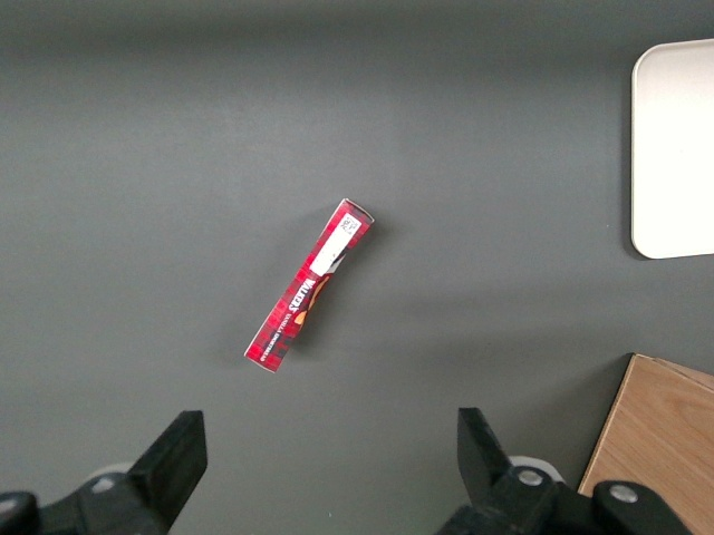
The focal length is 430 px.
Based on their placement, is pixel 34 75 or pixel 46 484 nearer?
pixel 34 75

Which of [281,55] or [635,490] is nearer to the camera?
[635,490]

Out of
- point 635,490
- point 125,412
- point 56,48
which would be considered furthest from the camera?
point 125,412

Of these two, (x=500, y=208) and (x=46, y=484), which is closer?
(x=500, y=208)

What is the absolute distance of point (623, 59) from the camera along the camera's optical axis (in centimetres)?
53.7

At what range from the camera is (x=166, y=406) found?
0.597 metres

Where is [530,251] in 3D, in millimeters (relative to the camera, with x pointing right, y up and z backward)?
(224, 29, -569)

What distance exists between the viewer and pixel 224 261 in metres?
0.566

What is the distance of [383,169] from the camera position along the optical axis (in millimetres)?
551

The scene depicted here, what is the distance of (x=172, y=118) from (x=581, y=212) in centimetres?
53.7

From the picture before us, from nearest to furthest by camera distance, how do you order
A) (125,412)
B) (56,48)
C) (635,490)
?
(635,490), (56,48), (125,412)

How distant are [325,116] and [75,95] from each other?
31.0 centimetres

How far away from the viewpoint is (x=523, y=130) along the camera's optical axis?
54.7 centimetres

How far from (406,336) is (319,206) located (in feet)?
0.679

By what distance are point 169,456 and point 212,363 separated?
501 millimetres

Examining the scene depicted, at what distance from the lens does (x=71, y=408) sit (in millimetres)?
591

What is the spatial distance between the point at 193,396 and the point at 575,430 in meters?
0.536

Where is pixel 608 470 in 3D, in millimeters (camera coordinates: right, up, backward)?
(329, -262, -570)

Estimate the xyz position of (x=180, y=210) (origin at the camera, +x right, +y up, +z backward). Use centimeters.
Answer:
(-23.1, 8.1, -55.5)

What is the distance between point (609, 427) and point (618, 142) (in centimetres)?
38.0

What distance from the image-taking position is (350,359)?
0.587m

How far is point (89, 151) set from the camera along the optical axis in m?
0.543

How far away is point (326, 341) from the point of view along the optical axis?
0.583 metres
